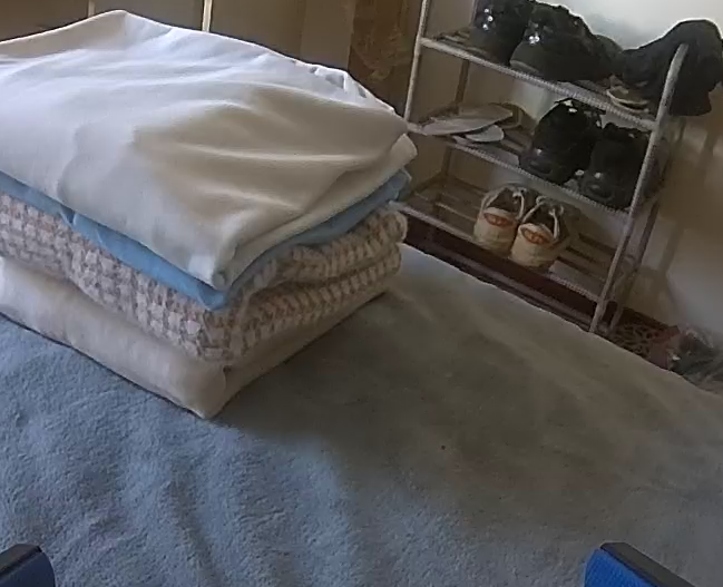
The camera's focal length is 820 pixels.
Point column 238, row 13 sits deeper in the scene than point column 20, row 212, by 89.8 cm.
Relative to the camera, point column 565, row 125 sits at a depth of 139.1 cm.
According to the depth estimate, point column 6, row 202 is 50.7 cm from the camera.
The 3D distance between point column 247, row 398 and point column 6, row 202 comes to 20.5 cm.
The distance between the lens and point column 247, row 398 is 53.5 cm.
